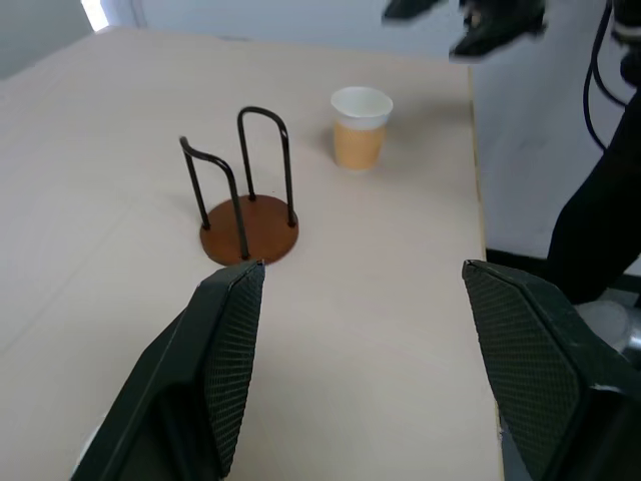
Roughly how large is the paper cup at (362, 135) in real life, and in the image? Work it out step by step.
Real span ≈ 10.1 cm
Opposite edges: (362, 86), (362, 169)
Span in the image = 169 - 86 = 83 px
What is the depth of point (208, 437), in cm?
6.5
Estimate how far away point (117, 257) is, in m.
0.395
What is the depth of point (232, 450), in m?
0.074
